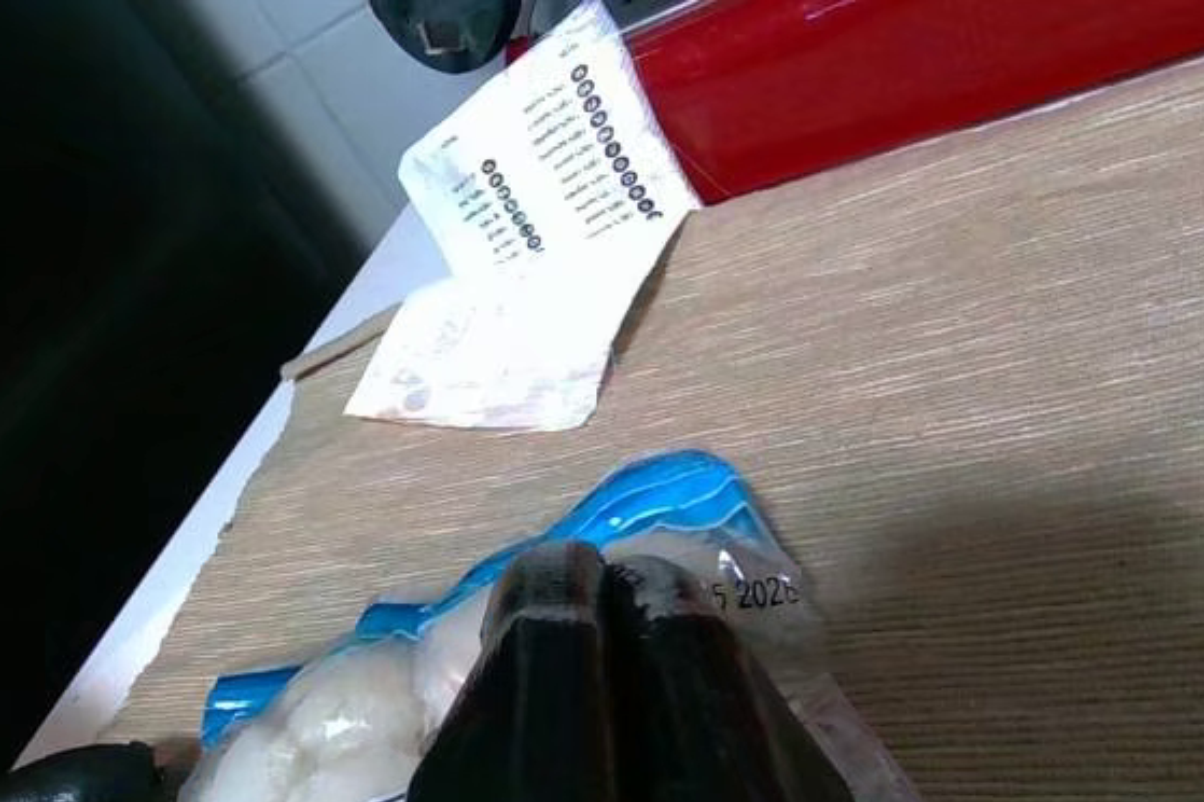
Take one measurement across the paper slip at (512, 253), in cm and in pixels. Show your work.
True size ~ 9.6 cm
Endpoints: (427, 422), (621, 42)
Size in the image = sqrt((621 - 427)**2 + (422 - 42)**2) = 427 px
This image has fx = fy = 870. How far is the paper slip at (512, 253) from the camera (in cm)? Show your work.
Depth = focal length * true size / size in the image = 870 * 9.6 / 427 = 19.6 cm
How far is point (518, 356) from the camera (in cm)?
19.8
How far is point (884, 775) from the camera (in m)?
0.09
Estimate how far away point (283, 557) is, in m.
0.20
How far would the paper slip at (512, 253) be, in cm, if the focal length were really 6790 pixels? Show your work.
Depth = focal length * true size / size in the image = 6790 * 9.6 / 427 = 152.7 cm
